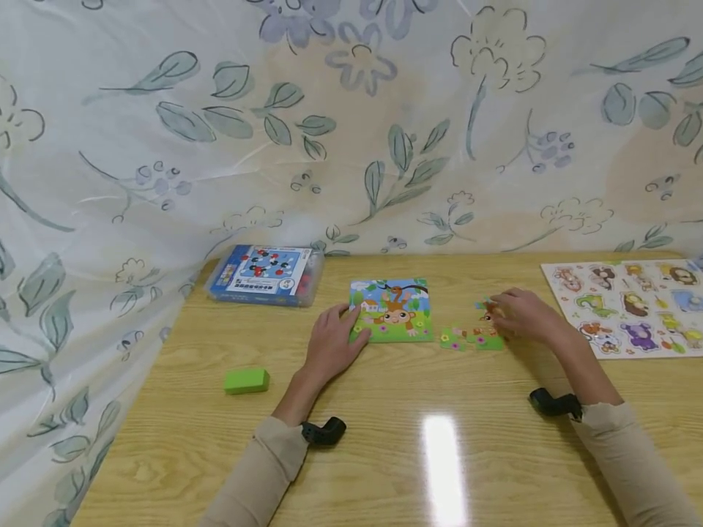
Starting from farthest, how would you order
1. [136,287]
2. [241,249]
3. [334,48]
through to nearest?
[241,249] > [136,287] > [334,48]

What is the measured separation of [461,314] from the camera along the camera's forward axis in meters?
0.603

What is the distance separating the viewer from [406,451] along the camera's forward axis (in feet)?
1.514

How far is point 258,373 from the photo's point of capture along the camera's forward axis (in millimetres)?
538

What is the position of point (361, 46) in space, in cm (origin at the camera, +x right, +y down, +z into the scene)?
(1.3, -30.7, 43.9)

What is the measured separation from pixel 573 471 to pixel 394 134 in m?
0.560

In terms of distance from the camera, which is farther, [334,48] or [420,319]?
[420,319]

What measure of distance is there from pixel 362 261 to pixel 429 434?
38.5 centimetres

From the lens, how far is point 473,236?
2.199ft

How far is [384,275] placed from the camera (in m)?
0.696

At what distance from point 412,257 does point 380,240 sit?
81 mm

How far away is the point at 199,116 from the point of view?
0.472m

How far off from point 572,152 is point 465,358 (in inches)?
15.86

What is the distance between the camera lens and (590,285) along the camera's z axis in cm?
61.6

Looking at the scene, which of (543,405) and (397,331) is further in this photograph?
(397,331)

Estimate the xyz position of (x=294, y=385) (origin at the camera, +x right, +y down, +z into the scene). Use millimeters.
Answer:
(-82, 197, 511)

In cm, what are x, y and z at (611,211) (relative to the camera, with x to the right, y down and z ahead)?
(48.2, -10.8, 59.9)

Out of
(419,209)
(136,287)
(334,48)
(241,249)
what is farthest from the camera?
(241,249)

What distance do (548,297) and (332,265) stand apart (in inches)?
16.85

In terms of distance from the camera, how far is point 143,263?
20.76 inches

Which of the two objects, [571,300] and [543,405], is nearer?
[543,405]

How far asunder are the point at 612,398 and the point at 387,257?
1.505 ft

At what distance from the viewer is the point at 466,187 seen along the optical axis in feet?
1.898
